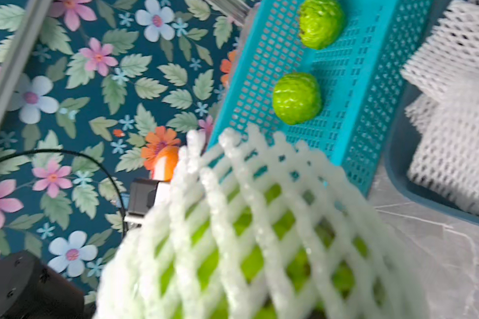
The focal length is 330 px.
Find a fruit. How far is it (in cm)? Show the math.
Pixel: (322, 19)
Opposite edges: (299, 21), (345, 21)
Size in the image = 345 - 299 = 46 px
Physical size ~ 6.8 cm
Depth = focal length * physical size / size in the image = 330 * 6.8 / 46 = 48.8 cm
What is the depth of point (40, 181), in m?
0.651
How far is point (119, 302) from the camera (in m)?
0.069
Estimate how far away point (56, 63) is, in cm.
65.1
